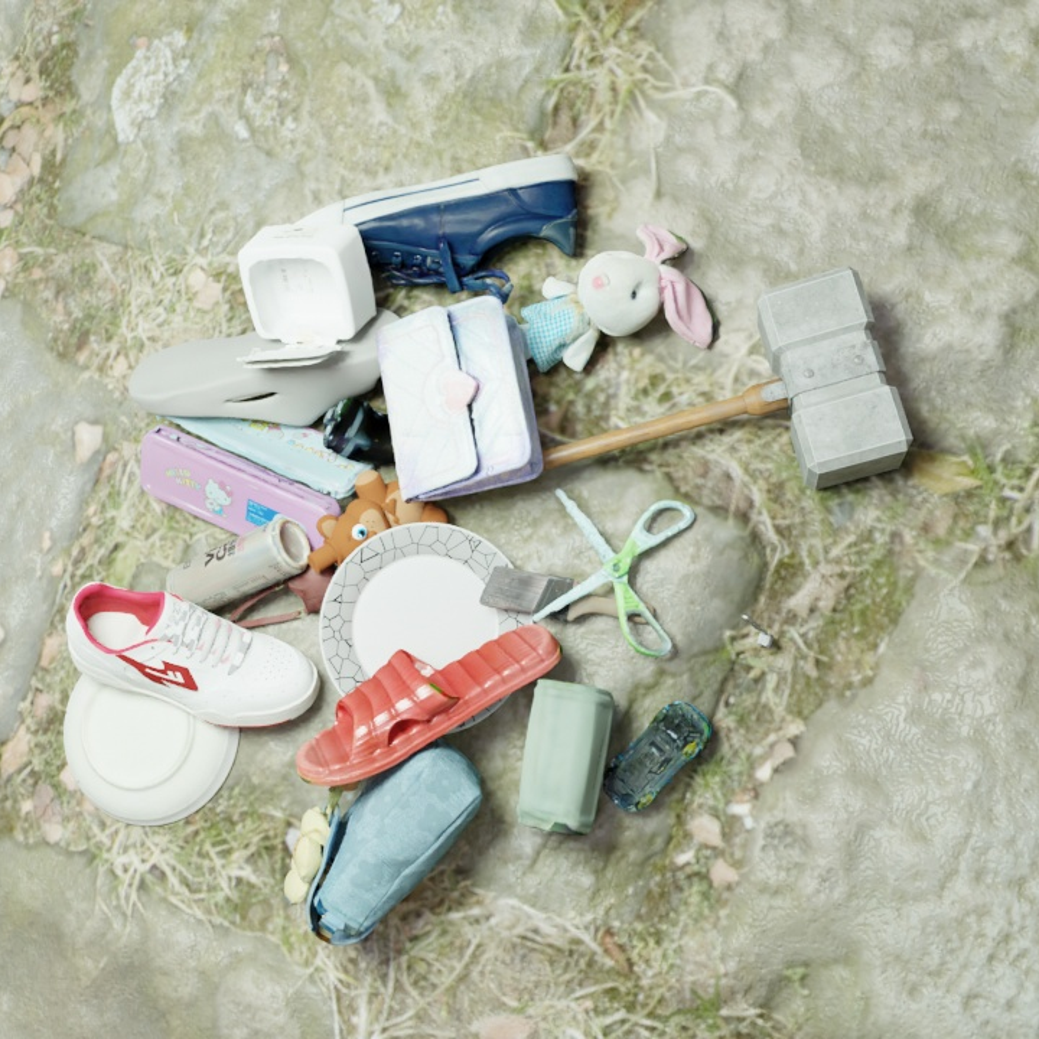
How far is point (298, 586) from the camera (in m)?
1.22
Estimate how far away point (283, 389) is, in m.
1.22
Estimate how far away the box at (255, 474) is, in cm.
127.0
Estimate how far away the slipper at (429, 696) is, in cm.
111.9
